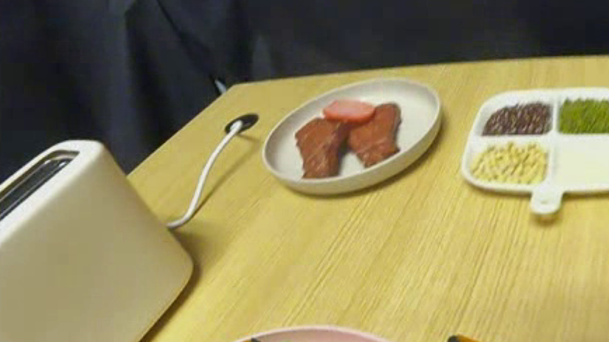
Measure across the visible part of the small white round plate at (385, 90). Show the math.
Actual span ≈ 20.4 cm
Opposite edges: (268, 168), (439, 106)
Apparent span = √((439 − 268)² + (168 − 106)²) = 182 px
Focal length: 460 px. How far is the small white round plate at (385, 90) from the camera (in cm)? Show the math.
Depth = focal length × actual span / apparent span = 460 × 20.4 / 182 = 51.6 cm
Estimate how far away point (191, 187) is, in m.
0.549
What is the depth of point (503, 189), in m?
0.355
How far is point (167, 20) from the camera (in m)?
1.004
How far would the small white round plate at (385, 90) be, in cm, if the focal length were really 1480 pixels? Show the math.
Depth = focal length × actual span / apparent span = 1480 × 20.4 / 182 = 165.9 cm
